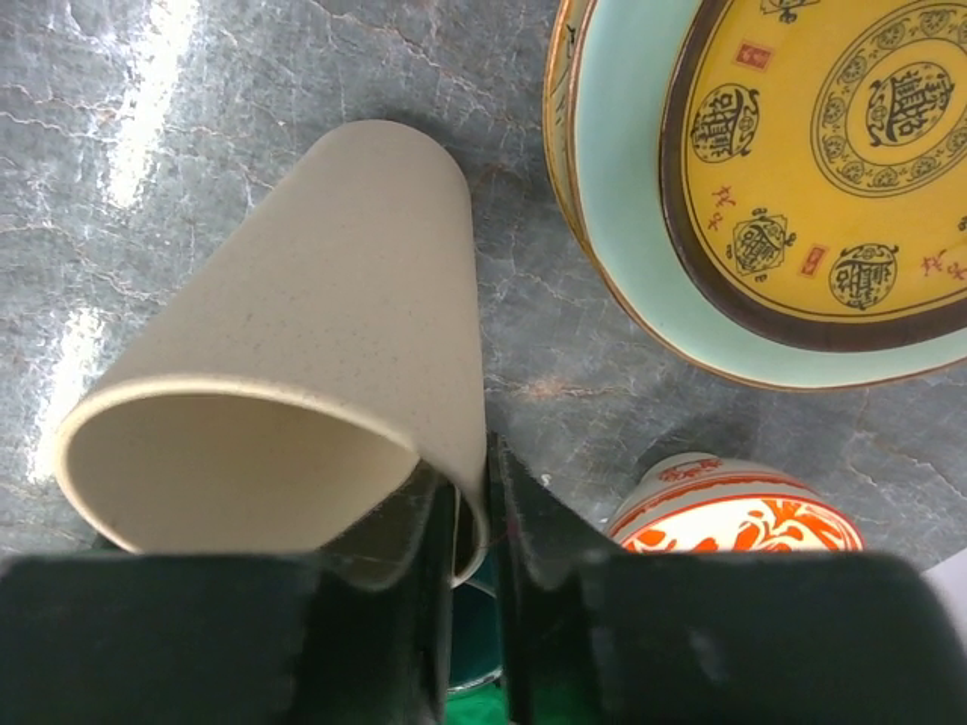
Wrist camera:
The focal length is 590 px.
The separation between the fingertips and the yellow plate near 555,117 measures 101 millimeters.
The bowl near 632,41 lies roughly 117 millimeters from the fingertips.
Weighing the cup near 310,366 against the yellow-patterned plate near 813,166, the one closer to the hand is the cup.
